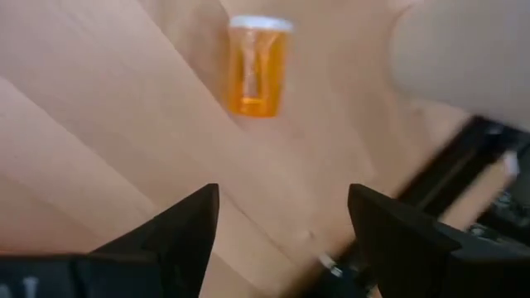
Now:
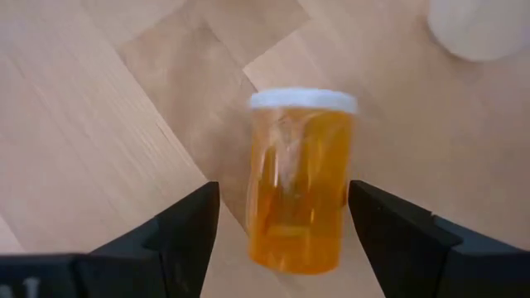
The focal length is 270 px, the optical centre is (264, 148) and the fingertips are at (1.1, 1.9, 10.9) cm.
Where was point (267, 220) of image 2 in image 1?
[240, 94]
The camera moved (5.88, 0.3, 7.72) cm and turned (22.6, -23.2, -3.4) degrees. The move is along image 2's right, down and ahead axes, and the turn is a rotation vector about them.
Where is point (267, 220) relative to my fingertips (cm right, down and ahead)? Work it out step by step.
Same point in image 1: (240, 94)
Lens distortion: small
Corrected for the turn = (240, 94) rotated by (-22.6, 23.2, 3.4) degrees = (354, 205)
Shift in x = 354 - 267 = 87 px
Pixels from centre = 354 - 264 = 90 px
Depth = (focal length · move right - pixels from centre · move ahead) / shift = (270 · 5.88 - 90 · 7.72) / 87 = (1587.6 - 694.8) / 87 = 892.8 / 87 = 10.3 cm
Right of the camera = (x - centre x) · depth / focal length = (267 - 264) · 10.3 / 270 = 0.1 cm
Down from the camera = (y - centre y) · depth / focal length = (220 - 148) · 10.3 / 270 = 2.7 cm
Offset = (right, down, depth) - fingertips = (0.1, 2.7, 10.3) - (1.1, 1.9, 10.9) = (-1.0, 0.8, -0.6) cm
Between the fingers? yes
